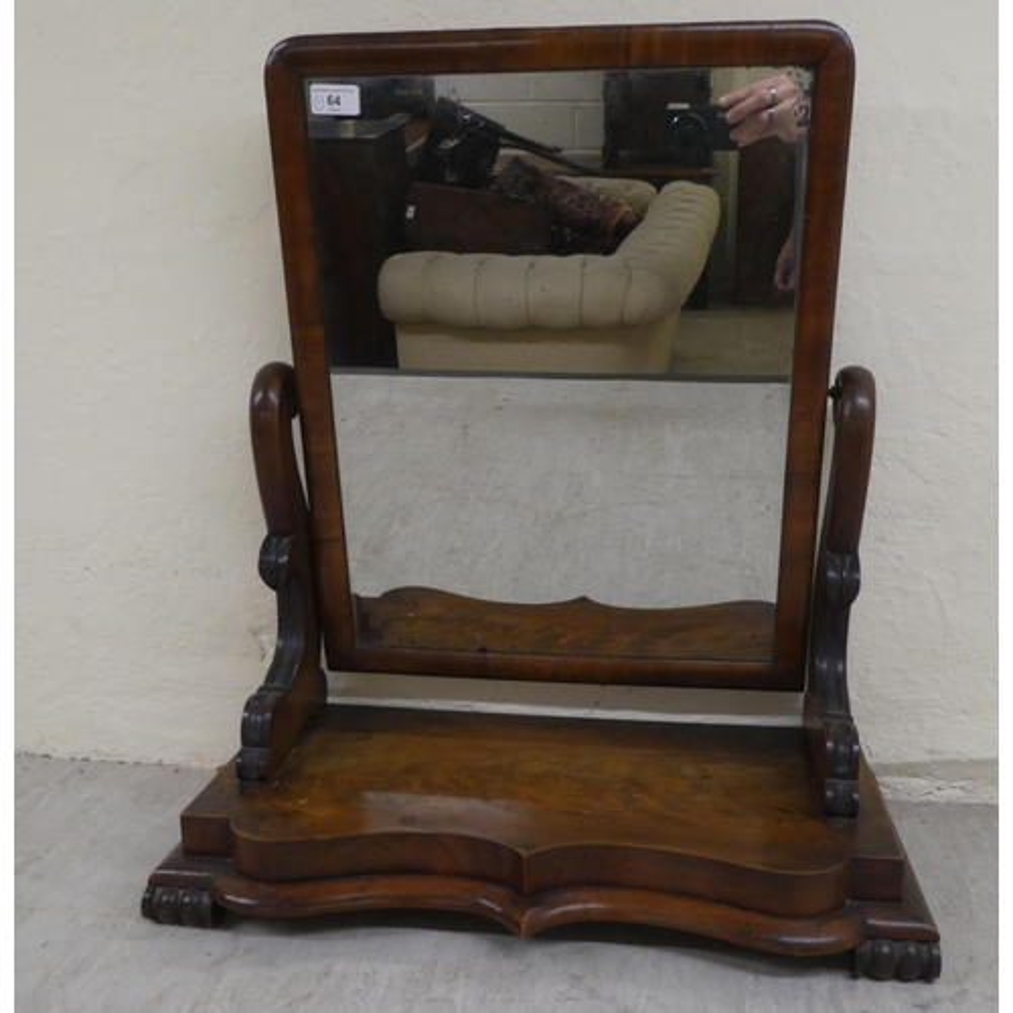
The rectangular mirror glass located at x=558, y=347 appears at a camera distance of 1.66 meters.
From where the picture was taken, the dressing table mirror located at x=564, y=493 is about 1.71 meters away.
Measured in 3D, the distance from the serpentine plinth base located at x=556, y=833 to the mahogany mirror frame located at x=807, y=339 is 0.45 meters.
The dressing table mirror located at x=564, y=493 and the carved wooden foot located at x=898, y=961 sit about 0.47 meters from each other.
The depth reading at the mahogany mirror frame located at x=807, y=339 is 1.62 meters.
